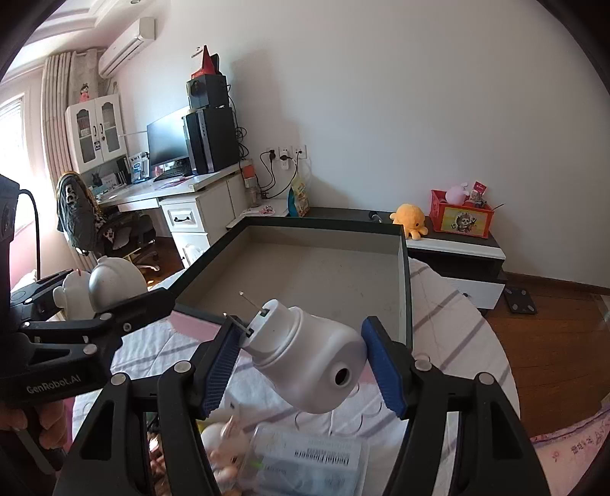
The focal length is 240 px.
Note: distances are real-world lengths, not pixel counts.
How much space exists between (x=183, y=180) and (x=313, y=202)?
0.80 m

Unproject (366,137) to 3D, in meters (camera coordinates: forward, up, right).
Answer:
(1.127, 0.681, 0.362)

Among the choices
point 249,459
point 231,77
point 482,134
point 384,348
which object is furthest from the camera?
point 231,77

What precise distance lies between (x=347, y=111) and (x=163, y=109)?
1.46 m

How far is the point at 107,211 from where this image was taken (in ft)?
4.48

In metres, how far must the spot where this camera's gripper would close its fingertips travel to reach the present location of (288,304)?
0.18

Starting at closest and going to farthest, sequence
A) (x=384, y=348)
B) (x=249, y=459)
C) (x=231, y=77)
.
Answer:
(x=384, y=348) < (x=249, y=459) < (x=231, y=77)

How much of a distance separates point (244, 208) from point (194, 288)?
1186mm

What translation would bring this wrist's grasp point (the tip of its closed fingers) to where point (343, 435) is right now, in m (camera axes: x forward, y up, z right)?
(0.031, -0.115, 0.036)

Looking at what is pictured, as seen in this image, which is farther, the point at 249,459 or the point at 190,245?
the point at 190,245

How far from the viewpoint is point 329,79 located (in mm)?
1002

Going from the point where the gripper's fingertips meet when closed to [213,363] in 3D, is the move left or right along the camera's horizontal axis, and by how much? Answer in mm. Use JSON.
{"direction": "left", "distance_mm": 32}

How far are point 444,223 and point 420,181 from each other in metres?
0.29

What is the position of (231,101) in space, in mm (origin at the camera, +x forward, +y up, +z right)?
(1211, 1030, -447)

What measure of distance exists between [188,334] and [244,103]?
57.18 inches

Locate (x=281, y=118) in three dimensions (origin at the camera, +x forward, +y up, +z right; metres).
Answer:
(1.209, 0.845, -0.114)

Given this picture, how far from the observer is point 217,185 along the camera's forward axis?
45.46 inches

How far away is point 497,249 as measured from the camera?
87.6 cm

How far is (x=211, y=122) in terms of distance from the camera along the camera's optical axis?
1048 millimetres

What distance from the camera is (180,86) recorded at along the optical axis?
1228 millimetres

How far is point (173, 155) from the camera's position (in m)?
1.39

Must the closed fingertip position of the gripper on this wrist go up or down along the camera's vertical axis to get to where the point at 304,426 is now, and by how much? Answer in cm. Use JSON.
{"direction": "down", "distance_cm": 11.1}

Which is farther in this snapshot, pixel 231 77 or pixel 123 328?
pixel 231 77

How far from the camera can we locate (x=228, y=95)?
119.8 cm

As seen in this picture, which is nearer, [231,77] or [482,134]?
[482,134]

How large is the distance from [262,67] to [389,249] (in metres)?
1.38

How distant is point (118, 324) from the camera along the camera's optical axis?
0.09 meters
